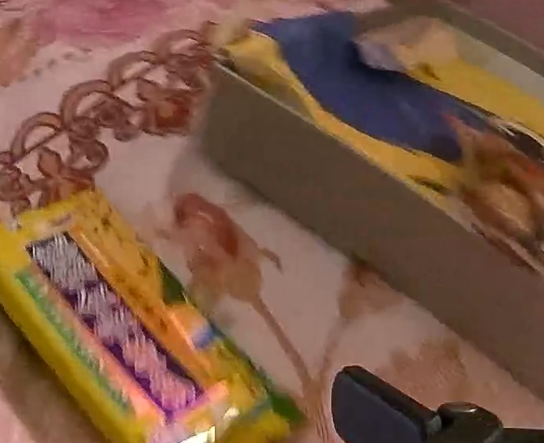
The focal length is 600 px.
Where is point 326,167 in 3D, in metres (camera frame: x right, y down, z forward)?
(0.018, -0.017, 0.196)

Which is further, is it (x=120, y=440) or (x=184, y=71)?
(x=184, y=71)

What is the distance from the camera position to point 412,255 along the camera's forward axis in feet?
0.619

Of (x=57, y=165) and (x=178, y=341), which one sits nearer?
(x=178, y=341)

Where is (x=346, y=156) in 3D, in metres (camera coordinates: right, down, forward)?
(0.024, -0.020, 0.189)

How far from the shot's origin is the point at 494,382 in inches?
7.01

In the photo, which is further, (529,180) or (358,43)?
(358,43)

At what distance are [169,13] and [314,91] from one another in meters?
0.082

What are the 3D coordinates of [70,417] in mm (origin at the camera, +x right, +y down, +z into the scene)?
(-56, 57, 162)

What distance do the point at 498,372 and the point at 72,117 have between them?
0.183 m

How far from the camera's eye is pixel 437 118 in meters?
0.306

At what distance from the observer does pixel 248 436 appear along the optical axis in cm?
16.2

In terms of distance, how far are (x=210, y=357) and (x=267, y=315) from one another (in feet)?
0.096

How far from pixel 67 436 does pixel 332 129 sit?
0.123m

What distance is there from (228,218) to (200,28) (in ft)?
0.344

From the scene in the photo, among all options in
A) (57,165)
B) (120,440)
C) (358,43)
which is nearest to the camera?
(120,440)

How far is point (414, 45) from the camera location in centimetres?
35.4

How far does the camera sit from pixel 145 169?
0.723 ft

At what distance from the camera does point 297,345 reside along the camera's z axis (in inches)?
7.52

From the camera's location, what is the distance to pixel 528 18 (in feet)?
1.689

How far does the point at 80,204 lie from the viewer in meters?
0.196

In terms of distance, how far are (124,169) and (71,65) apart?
0.062 metres

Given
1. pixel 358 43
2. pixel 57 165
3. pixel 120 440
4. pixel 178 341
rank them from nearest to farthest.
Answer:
pixel 120 440 → pixel 178 341 → pixel 57 165 → pixel 358 43
